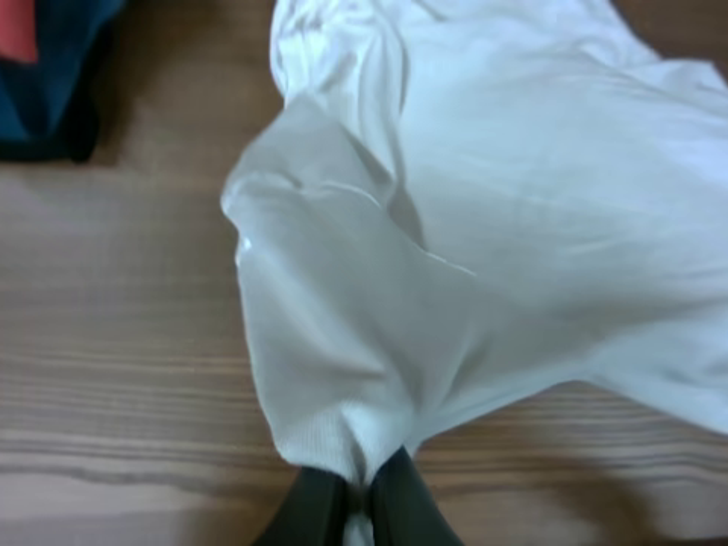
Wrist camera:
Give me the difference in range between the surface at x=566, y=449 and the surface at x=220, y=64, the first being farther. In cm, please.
About 8.8cm.
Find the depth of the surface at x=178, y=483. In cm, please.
Approximately 41.4cm.
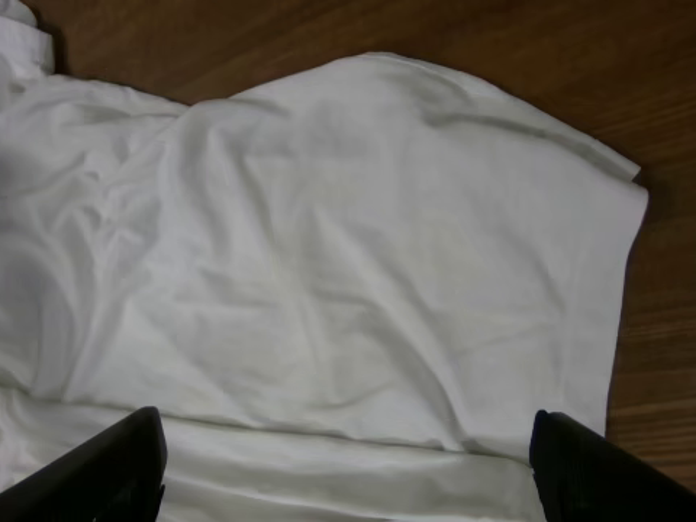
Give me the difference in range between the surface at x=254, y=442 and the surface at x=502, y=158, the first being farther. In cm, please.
About 7.2cm.
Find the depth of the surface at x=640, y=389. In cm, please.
Approximately 23.7cm.
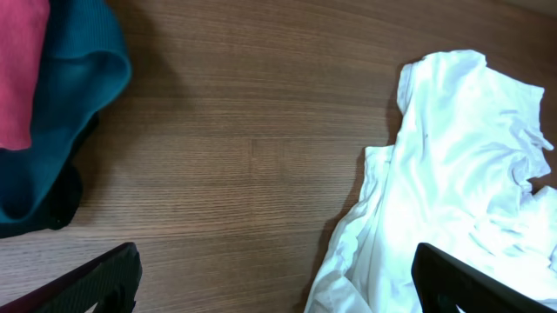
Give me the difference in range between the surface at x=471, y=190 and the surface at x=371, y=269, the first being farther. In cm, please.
About 7.2cm.
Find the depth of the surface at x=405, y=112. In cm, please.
Approximately 38.1cm.
